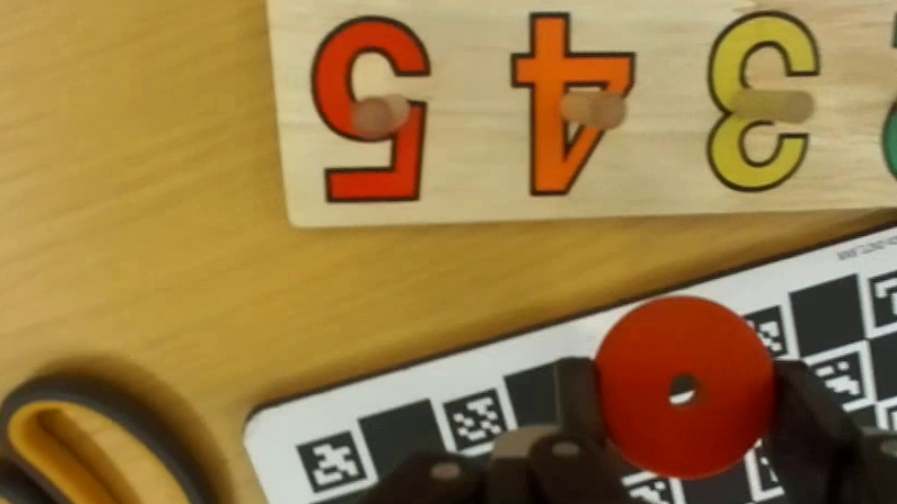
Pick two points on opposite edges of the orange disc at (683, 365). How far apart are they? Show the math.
Actual size ~ 3.6 cm
Opposite edges: (674, 296), (700, 477)
Size in pixels = sqrt((700 - 674)**2 + (477 - 296)**2) = 183 px
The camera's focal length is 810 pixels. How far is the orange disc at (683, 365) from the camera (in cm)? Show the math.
Distance from the camera = focal length * actual size / size in pixels = 810 * 3.6 / 183 = 15.9 cm
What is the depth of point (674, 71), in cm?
18.6
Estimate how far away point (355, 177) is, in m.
0.18
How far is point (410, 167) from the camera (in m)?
0.18
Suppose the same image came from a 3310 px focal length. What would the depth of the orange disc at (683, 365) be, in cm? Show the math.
Distance from the camera = focal length * actual size / size in pixels = 3310 * 3.6 / 183 = 65.1 cm
